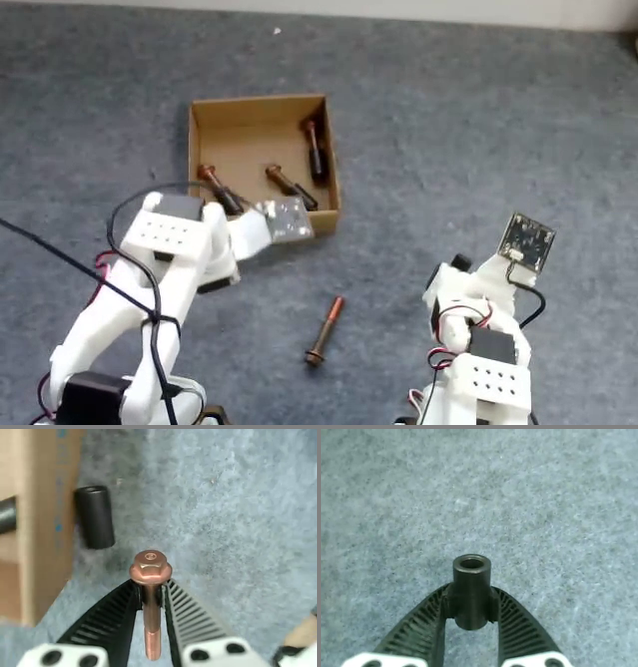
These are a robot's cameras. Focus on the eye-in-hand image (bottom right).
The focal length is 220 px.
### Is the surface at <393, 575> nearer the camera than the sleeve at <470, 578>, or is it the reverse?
The sleeve at <470, 578>, by the look of it.

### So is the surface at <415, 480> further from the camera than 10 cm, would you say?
yes

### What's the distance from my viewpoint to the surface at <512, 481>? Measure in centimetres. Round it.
16 cm.

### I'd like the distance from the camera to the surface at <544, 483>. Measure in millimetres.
160 mm from the camera.

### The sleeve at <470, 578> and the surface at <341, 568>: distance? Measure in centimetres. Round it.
It's about 12 cm.

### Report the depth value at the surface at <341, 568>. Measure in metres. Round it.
Around 0.17 m.

